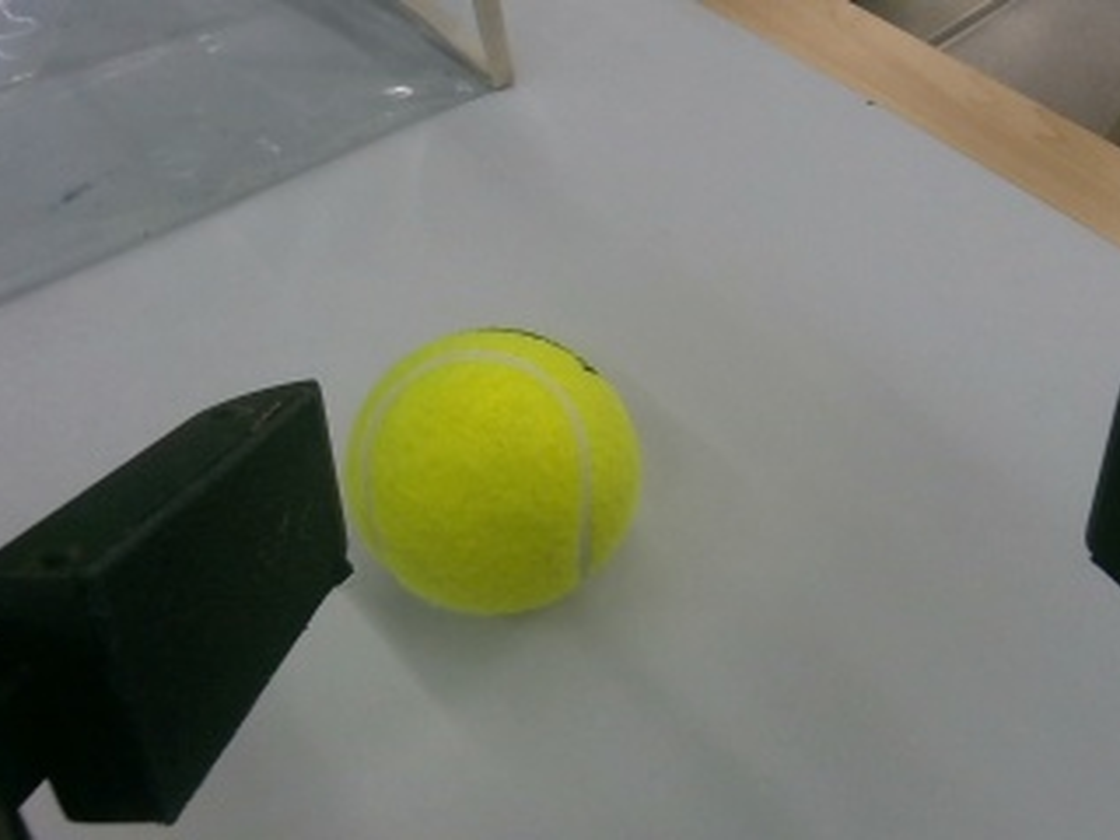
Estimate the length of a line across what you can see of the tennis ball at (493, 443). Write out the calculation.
Actual span ~ 6.2 cm
Endpoints: (493, 330), (493, 614)
Span in the image = 614 - 330 = 284 px
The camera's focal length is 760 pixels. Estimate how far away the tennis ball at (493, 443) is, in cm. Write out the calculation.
Depth = focal length * actual span / span in the image = 760 * 6.2 / 284 = 16.6 cm
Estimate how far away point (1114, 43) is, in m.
1.585
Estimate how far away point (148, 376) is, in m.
0.225
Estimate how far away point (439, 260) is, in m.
0.259
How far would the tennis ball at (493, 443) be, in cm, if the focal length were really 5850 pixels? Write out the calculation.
Depth = focal length * actual span / span in the image = 5850 * 6.2 / 284 = 127.7 cm
